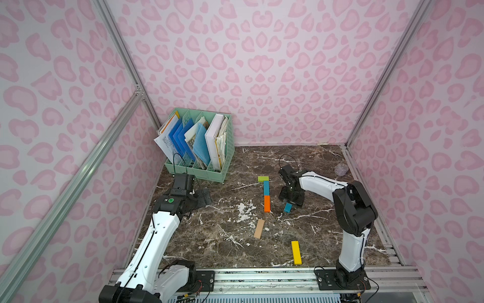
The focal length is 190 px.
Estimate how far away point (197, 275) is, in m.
0.761
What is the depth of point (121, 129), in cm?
78.6
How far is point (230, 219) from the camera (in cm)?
91.9
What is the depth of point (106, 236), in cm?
74.9
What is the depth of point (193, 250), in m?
0.831
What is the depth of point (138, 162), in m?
0.968
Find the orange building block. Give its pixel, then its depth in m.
(267, 198), 0.978 m
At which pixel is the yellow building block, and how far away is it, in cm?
(296, 248), 82.3 cm
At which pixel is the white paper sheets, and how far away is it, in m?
(162, 139), 0.938 m
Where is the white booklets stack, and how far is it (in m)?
(215, 134), 0.907 m
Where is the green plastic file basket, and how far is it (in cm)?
(196, 143), 91.8 cm
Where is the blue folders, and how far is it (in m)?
(178, 132), 0.989 m
